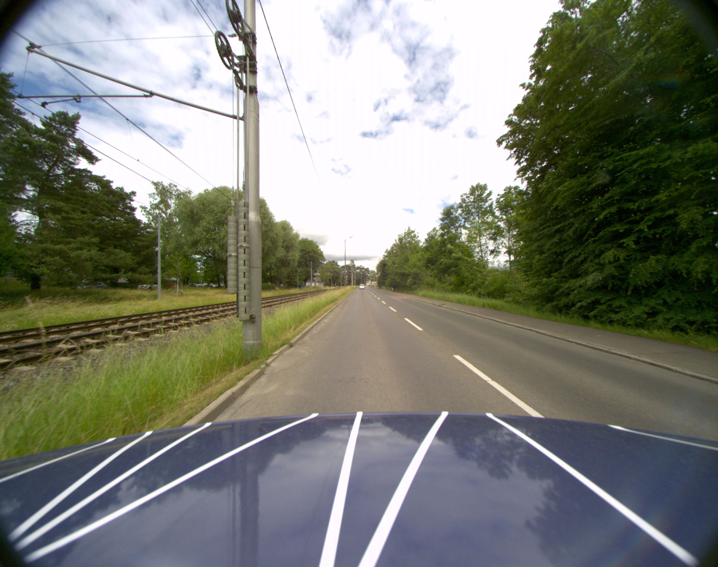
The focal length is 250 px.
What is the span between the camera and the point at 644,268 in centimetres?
725

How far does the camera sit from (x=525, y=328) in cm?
919

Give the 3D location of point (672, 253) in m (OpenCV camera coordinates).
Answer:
(9.20, -0.96, 7.42)

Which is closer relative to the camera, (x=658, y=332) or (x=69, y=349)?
(x=69, y=349)

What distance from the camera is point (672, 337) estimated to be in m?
7.56

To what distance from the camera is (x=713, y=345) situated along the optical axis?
21.9ft

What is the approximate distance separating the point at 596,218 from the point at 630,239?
1293 mm

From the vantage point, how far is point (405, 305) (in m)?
19.7

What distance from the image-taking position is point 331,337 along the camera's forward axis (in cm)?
811

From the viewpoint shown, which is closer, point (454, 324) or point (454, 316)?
point (454, 324)

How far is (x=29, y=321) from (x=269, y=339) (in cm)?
1239

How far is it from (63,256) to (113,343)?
1691cm

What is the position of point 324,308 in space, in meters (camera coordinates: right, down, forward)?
(-2.29, 1.43, 15.95)

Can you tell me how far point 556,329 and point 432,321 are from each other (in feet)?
14.2

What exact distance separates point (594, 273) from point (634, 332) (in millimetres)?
2691

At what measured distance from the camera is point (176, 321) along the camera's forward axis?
11348 millimetres

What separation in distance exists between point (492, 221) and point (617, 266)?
55.5 ft

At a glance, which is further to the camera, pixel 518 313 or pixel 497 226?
pixel 497 226

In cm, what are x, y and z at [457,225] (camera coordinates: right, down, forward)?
(1043, -653, 2701)

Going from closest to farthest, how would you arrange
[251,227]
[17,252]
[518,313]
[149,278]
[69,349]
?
[251,227] < [69,349] < [518,313] < [17,252] < [149,278]

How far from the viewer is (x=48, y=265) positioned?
1691 centimetres

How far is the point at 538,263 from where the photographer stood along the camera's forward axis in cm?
1260

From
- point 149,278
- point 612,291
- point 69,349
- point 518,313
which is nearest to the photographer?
point 69,349
